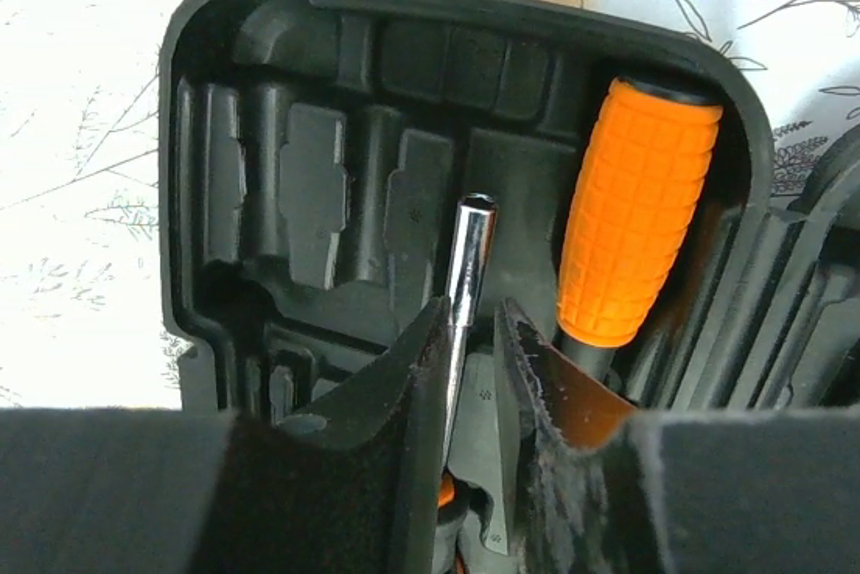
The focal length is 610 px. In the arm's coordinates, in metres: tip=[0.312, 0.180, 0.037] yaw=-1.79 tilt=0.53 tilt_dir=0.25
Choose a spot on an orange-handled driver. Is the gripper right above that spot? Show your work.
Orange-handled driver: at (647, 156)
Going straight down, the gripper lands at: (475, 308)
Gap right in the image: about 0.038 m
Gap up in the image: about 0.043 m
Image right, in the arm's axes = (cos(yaw), sin(yaw)) = (cos(-1.79), sin(-1.79)) = (-0.217, -0.976)
Image up, in the arm's axes = (-sin(yaw), cos(yaw)) = (0.976, -0.217)
Move = gap right * image right + gap up * image up = 0.038 * (-0.217, -0.976) + 0.043 * (0.976, -0.217) = (0.034, -0.046) m
Goal = tip + move = (0.312, 0.180) + (0.034, -0.046) = (0.346, 0.134) m
Distance to move = sqrt(0.034^2 + (-0.046)^2) = 0.057 m
Lined up (within 0.02 m)? 0.057 >= 0.02, so no
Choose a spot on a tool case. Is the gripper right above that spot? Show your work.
Tool case: at (333, 112)
Going straight down, the gripper lands at: (475, 308)
Gap right in the image: about -0.038 m
Gap up in the image: about 0.045 m
Image right, in the arm's axes = (cos(yaw), sin(yaw)) = (cos(-1.79), sin(-1.79)) = (-0.217, -0.976)
Image up, in the arm's axes = (-sin(yaw), cos(yaw)) = (0.976, -0.217)
Move = gap right * image right + gap up * image up = -0.038 * (-0.217, -0.976) + 0.045 * (0.976, -0.217) = (0.052, 0.027) m
Goal = tip + move = (0.312, 0.180) + (0.052, 0.027) = (0.364, 0.207) m
Distance to move = sqrt(0.052^2 + 0.027^2) = 0.059 m
Lined up (within 0.02 m)? 0.059 >= 0.02, so no
